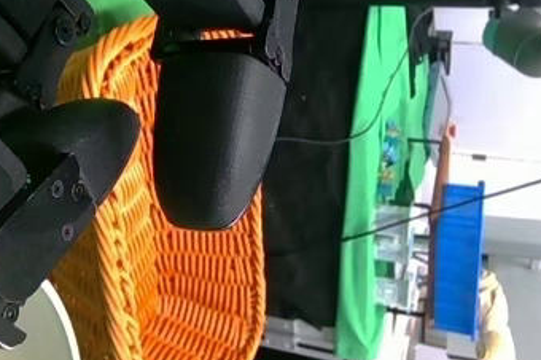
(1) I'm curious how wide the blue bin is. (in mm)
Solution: Around 76 mm.
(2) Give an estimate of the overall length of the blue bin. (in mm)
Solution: Around 260 mm.
